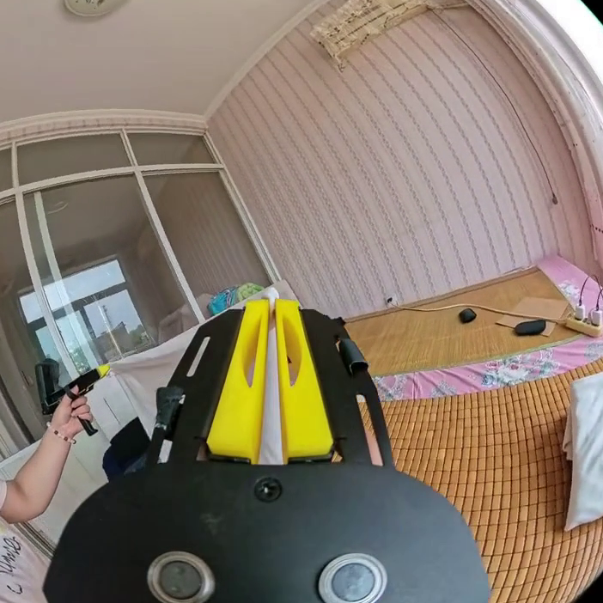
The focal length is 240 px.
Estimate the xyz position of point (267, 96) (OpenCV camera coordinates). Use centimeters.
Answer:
(-24.6, -187.1, 170.8)

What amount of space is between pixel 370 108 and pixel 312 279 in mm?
1542

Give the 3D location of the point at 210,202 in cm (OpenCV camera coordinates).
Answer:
(-89.3, -99.5, 215.4)

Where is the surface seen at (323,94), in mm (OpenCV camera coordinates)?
(233, -1642, 1508)

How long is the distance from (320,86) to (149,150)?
1600 millimetres

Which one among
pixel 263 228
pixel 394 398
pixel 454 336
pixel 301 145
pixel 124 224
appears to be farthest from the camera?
pixel 263 228

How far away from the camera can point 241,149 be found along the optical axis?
2.062m

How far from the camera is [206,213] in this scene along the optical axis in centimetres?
212.1

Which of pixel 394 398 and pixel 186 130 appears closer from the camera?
pixel 394 398

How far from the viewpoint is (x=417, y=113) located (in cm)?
126.8

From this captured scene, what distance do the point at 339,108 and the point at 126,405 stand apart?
252.5 centimetres

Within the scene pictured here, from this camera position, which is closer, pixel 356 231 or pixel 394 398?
pixel 394 398

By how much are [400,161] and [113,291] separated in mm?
2264

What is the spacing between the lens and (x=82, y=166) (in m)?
1.153

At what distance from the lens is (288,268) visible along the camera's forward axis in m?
2.361

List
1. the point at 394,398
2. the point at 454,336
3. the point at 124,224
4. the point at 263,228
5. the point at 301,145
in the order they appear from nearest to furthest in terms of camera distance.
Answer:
the point at 394,398, the point at 454,336, the point at 124,224, the point at 301,145, the point at 263,228

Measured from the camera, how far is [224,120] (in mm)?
2007

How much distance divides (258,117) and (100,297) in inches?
81.41

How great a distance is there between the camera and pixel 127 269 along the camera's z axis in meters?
1.467

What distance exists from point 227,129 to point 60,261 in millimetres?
2012

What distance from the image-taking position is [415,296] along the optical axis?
1.826m

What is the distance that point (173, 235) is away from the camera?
6.015ft
